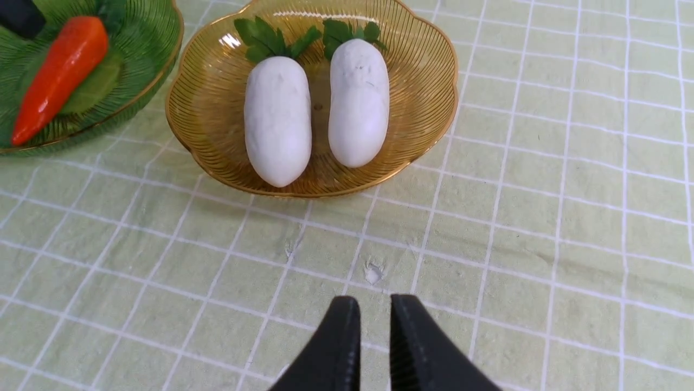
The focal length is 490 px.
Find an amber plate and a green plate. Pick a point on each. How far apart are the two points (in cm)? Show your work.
Amber plate: pixel (208, 88), depth ≈ 45.1 cm
Green plate: pixel (119, 88), depth ≈ 47.4 cm
Difference across the image ≈ 9.2 cm
Depth difference = 47.4 - 45.1 = 2.3 cm
Distance = sqrt(difference across the image^2 + depth difference^2) = sqrt(9.2^2 + 2.3^2) = 9.5 cm
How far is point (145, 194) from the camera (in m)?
0.41
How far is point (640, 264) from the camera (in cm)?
36.2
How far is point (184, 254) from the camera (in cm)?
37.9
